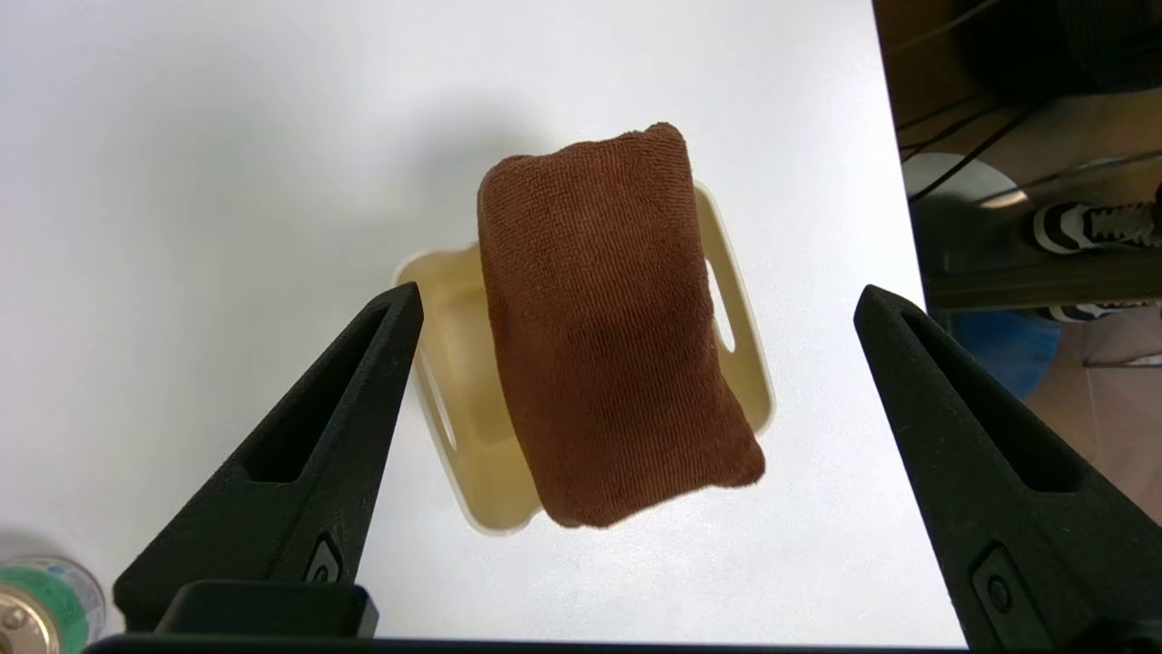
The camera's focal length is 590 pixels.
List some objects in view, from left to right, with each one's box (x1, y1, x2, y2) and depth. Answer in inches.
1. brown folded towel: [478, 124, 764, 526]; 6.6 in
2. black white sneaker: [1031, 203, 1162, 255]; 46.3 in
3. black white sneaker: [1034, 302, 1156, 322]; 46.7 in

